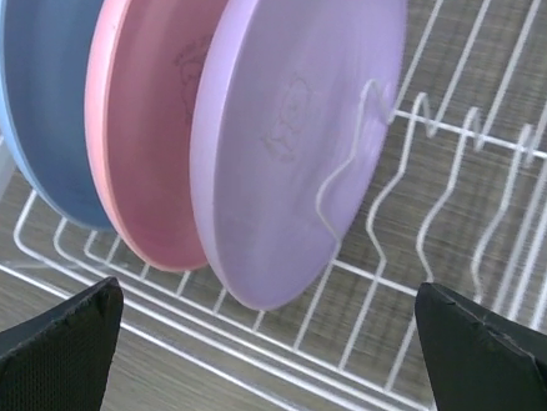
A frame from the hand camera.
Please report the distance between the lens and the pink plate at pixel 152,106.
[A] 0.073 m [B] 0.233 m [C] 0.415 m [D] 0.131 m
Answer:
[B] 0.233 m
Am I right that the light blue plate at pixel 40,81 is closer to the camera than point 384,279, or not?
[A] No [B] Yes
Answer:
[B] Yes
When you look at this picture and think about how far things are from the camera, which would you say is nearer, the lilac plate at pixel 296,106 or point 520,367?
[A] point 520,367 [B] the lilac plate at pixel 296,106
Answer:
[A] point 520,367
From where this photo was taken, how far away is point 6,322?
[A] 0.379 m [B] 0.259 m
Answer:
[A] 0.379 m
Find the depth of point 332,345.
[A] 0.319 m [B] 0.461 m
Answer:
[A] 0.319 m
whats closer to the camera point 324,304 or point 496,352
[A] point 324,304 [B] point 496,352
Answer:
[B] point 496,352
